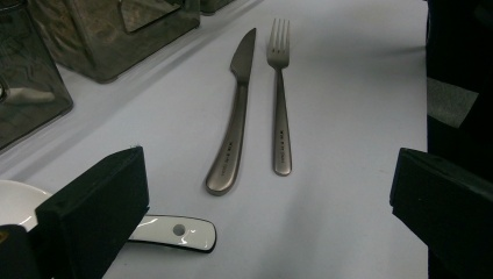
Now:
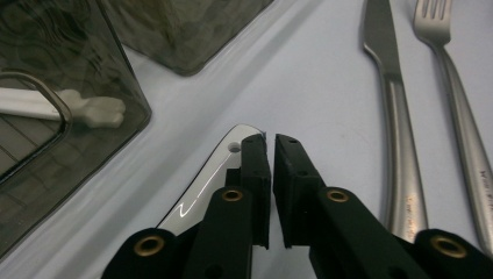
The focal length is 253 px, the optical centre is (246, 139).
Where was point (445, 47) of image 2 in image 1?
[282, 69]
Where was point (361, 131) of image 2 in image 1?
[217, 114]
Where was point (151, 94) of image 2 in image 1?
[76, 94]
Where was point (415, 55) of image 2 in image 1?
[264, 73]
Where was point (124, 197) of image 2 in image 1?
[45, 151]
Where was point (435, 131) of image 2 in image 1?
[264, 113]
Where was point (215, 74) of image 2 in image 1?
[125, 83]
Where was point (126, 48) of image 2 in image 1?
[59, 65]
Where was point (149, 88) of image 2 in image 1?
[74, 90]
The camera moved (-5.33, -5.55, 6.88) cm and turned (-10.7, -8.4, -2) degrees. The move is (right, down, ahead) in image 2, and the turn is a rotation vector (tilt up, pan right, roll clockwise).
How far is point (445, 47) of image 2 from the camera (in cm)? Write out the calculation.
In image 1: (282, 69)
Lens distortion: small
Corrected for the turn = (282, 69) rotated by (10.7, 8.4, 2) degrees = (329, 13)
Disparity in x = 329 − 445 = -116 px
Pixels from centre = 329 − 246 = 83 px
Depth = (focal length × move right − pixels from centre × move ahead) ÷ disparity = (253 × (-5.33) − 83 × 6.88) ÷ (-116) = (-1348.49 − 571.04) ÷ (-116) = -1919.53 ÷ (-116) = 16.5 cm
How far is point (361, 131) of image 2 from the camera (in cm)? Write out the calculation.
In image 1: (217, 114)
Lens distortion: small
Corrected for the turn = (217, 114) rotated by (10.7, 8.4, 2) degrees = (256, 65)
Disparity in x = 256 − 361 = -105 px
Pixels from centre = 256 − 246 = 10 px
Depth = (focal length × move right − pixels from centre × move ahead) ÷ disparity = (253 × (-5.33) − 10 × 6.88) ÷ (-105) = (-1348.49 − 68.8) ÷ (-105) = -1417.29 ÷ (-105) = 13.5 cm
